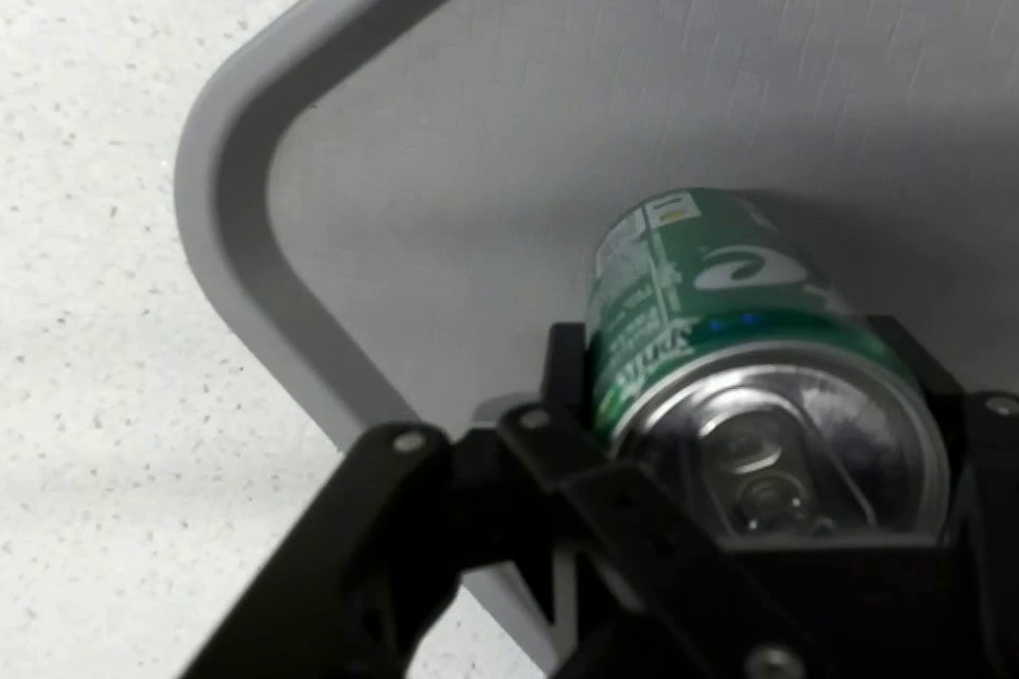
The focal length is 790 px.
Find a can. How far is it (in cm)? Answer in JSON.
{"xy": [756, 394], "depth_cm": 13.0}
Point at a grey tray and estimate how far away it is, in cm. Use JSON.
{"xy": [958, 68], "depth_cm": 21.7}
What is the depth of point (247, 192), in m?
0.229
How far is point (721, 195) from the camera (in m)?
0.204
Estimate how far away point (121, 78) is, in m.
0.226
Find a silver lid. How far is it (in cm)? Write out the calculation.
Position in the image: (784, 436)
Endpoints: (616, 440), (940, 440)
Apparent span = 940 - 616 = 324 px
Actual span ≈ 5.3 cm
Distance = focal length × actual span / apparent span = 790 × 5.3 / 324 = 12.9 cm
